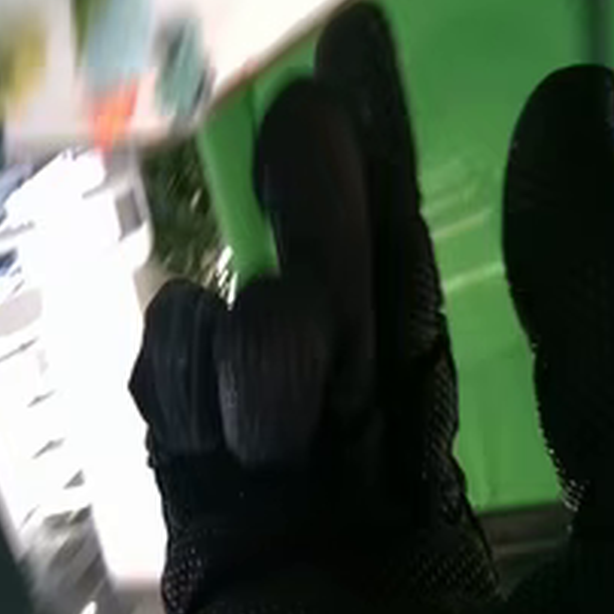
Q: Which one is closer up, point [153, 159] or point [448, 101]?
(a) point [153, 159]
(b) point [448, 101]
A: b
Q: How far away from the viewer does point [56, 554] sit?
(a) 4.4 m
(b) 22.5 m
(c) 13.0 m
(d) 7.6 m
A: a
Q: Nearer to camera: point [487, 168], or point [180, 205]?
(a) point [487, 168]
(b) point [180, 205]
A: a
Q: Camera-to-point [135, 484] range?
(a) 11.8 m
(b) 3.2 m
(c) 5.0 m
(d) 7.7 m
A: b
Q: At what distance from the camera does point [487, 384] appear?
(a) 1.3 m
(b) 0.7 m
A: a
